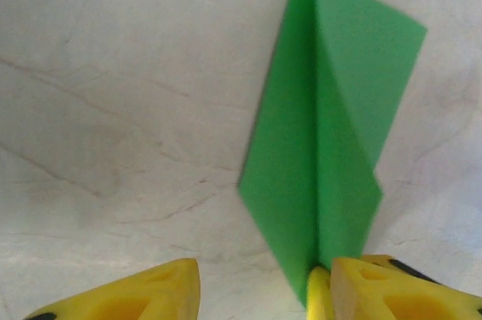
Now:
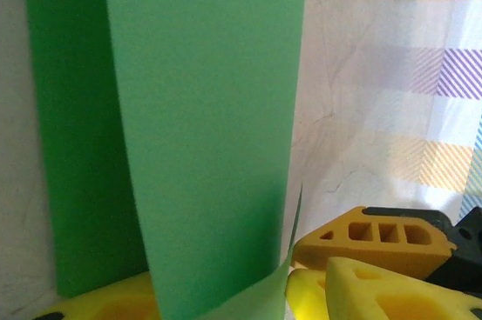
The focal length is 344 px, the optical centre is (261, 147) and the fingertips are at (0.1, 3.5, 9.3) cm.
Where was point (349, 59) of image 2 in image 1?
[433, 151]
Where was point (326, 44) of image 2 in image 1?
[417, 134]
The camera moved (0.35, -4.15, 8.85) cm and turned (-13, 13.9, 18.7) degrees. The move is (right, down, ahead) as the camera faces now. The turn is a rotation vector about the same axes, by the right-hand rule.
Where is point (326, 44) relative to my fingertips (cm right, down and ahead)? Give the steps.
In image 1: (417, 134)
Lens distortion: small
With the camera's turn undone = (417, 134) rotated by (13, -13.9, -18.7) degrees = (306, 23)
Shift in y = 23 - 44 = -21 px
Pixels from centre = 23 - 147 = -124 px
Depth = (focal length * move down - pixels from centre * move ahead) / shift = (344 * (-4.15) - (-124) * 8.85) / (-21) = (-1427.6 - (-1097.4)) / (-21) = -330.2 / (-21) = 15.7 cm
Right of the camera = (x - centre x) * depth / focal length = (326 - 261) * 15.7 / 344 = 3.0 cm
Down from the camera = (y - centre y) * depth / focal length = (44 - 147) * 15.7 / 344 = -4.7 cm
From the fingertips = (right, down, depth) - fingertips = (3.0, -4.7, 15.7) - (0.1, 3.5, 9.3) = (2.9, -8.2, 6.4) cm
If I closed now, would that point be between the fingertips? no
